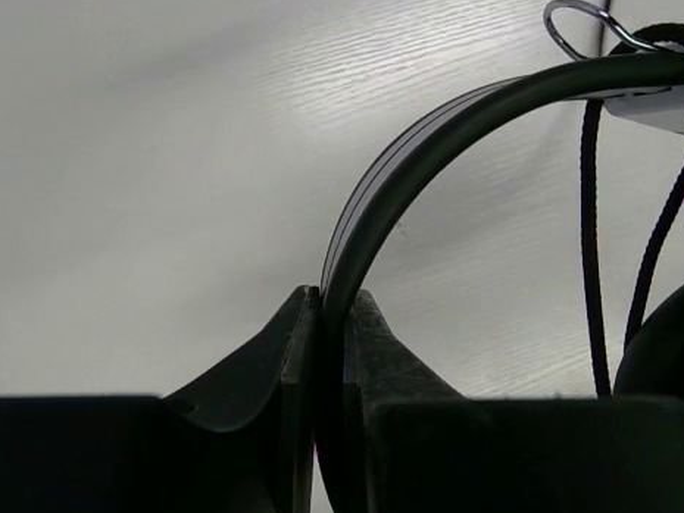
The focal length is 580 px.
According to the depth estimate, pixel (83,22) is 14 inches from the camera.
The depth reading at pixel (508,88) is 5 inches.
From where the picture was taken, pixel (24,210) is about 14 inches away.
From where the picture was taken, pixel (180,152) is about 14 inches away.
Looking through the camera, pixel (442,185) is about 14 inches away.
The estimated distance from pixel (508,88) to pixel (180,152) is 11 inches.
